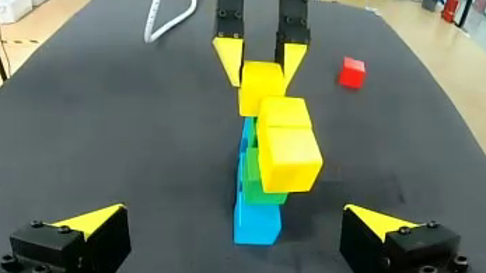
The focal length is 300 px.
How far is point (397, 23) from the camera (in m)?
2.967
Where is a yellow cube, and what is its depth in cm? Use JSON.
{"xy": [262, 77], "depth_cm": 21.4}
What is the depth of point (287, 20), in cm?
22.2
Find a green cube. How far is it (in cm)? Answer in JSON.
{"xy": [254, 193], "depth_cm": 19.2}
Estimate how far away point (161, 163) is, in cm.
25.8
